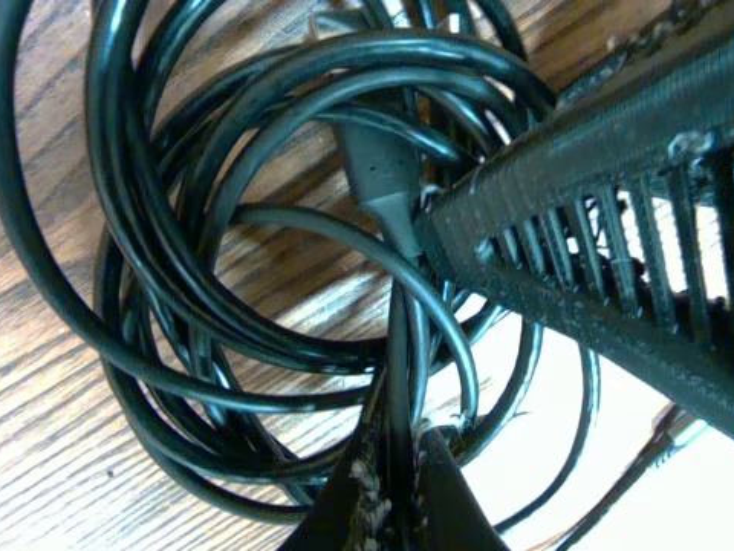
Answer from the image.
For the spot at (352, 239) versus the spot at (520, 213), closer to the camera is the spot at (520, 213).
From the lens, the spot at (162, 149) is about 10.7 cm away.
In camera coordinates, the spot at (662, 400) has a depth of 16.9 cm.
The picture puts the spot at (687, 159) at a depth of 4.8 cm.
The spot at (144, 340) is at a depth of 11.4 cm.
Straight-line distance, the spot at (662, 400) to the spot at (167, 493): 16.8 cm.
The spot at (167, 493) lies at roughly 15.5 cm from the camera.
